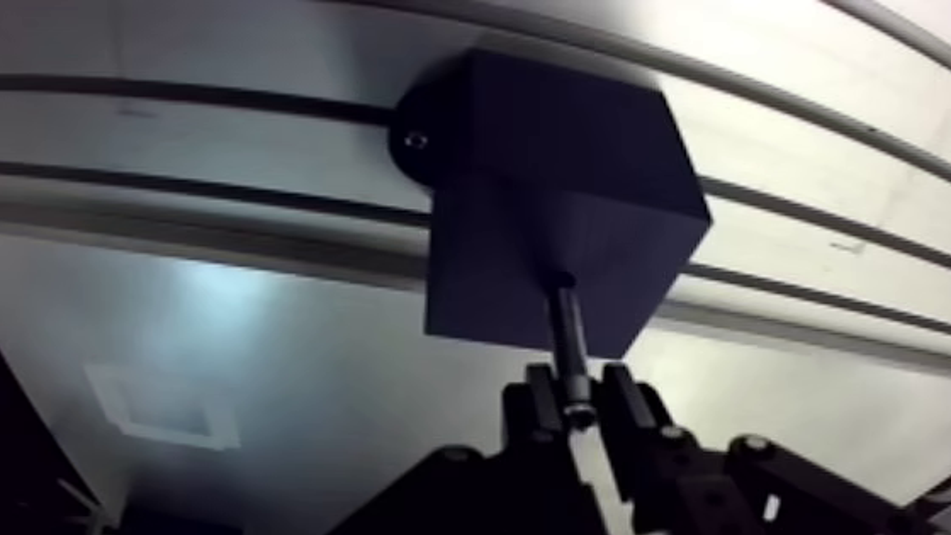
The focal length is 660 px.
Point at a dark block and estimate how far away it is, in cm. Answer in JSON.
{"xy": [566, 185], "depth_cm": 17.6}
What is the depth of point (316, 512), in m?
0.520
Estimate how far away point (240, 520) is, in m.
0.545
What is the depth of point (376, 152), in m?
0.248
